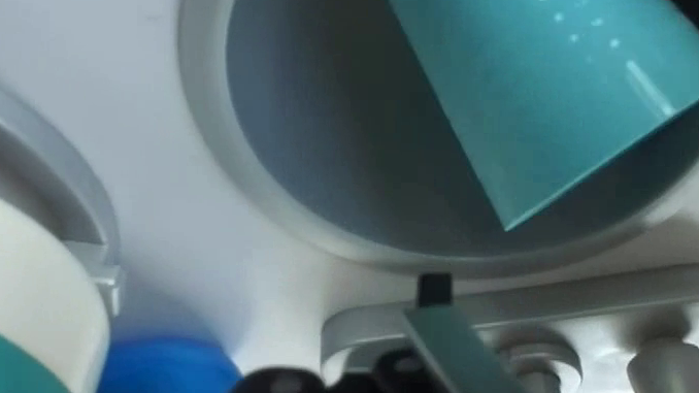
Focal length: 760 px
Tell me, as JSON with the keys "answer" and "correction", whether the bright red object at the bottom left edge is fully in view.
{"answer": "no, it is cut off by the bottom edge", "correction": "the bright object at the bottom left is blue, not red"}
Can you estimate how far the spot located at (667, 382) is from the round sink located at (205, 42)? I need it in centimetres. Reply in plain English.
Roughly 18.9 cm in a straight line.
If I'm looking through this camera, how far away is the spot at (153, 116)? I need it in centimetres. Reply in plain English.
Somewhere near 22.2 cm.
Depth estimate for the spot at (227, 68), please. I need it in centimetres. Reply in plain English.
It's about 20.9 cm away.
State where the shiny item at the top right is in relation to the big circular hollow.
The shiny item is in the big circular hollow, tilted at an angle.
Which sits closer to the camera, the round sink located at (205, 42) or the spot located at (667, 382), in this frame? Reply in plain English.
Pretty sure it's the round sink.
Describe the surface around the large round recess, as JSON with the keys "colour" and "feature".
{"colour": "white or pale grey", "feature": "a raised rim around the recess"}
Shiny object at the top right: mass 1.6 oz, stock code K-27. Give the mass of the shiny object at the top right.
The shiny object at the top right has a mass of 1.6 oz.
